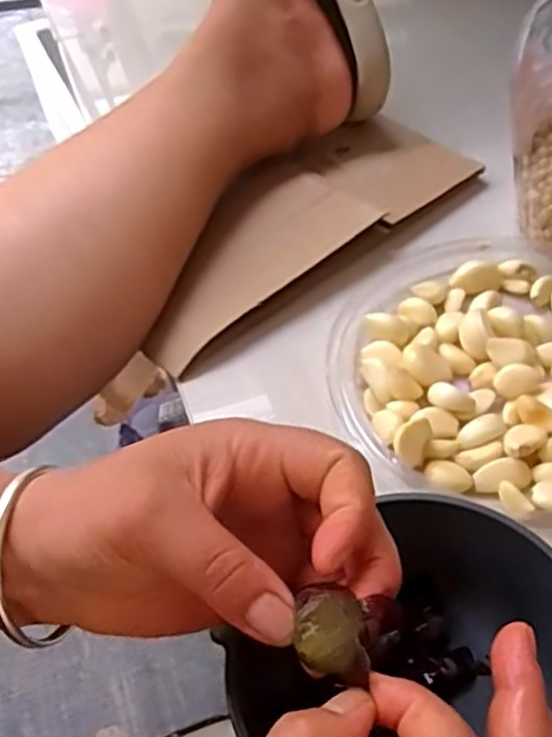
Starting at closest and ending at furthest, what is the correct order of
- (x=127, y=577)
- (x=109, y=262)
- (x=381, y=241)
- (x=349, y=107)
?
(x=127, y=577) → (x=109, y=262) → (x=381, y=241) → (x=349, y=107)

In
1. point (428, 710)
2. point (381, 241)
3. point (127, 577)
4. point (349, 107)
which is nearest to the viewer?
point (428, 710)

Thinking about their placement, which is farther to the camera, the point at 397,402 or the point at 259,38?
the point at 259,38

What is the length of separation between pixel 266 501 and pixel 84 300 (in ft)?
0.862

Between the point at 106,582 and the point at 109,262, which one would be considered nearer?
the point at 106,582

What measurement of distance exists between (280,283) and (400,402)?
0.117 meters

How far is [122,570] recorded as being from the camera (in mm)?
235

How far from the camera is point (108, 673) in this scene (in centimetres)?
86.0

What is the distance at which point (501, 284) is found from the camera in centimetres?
51.2

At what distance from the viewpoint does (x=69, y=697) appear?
0.847 meters

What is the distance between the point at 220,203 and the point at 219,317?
0.360 ft

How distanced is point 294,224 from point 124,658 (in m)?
0.586

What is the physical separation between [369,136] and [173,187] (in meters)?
0.188

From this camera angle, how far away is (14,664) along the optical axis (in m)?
0.882

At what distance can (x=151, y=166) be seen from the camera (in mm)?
525

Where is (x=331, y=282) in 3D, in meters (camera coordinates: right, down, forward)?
(0.041, -0.055, 0.533)

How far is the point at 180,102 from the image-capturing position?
548 mm

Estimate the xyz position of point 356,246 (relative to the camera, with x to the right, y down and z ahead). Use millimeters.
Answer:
(59, -80, 541)

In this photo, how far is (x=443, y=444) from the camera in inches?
16.53

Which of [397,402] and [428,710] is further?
[397,402]

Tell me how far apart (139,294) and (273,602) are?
321 mm

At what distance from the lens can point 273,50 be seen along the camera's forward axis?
1.886ft

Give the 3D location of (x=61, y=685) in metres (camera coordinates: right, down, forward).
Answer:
(-0.257, 0.382, 0.856)
